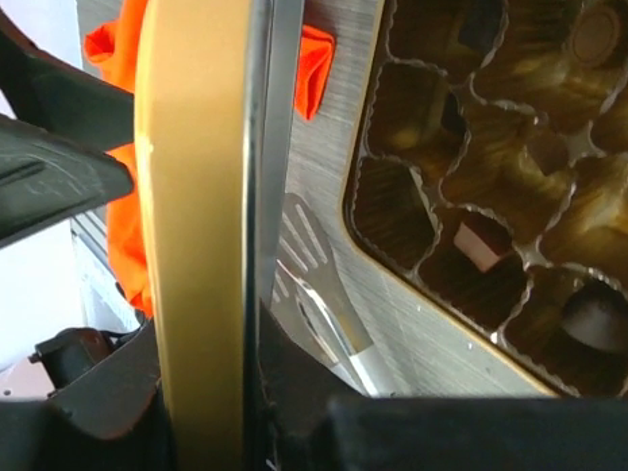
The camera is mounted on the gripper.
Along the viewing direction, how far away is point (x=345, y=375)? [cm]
40.0 centimeters.
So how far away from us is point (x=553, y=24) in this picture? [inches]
8.5 inches.
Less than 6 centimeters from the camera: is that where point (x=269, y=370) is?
No.
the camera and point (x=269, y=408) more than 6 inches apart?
No.
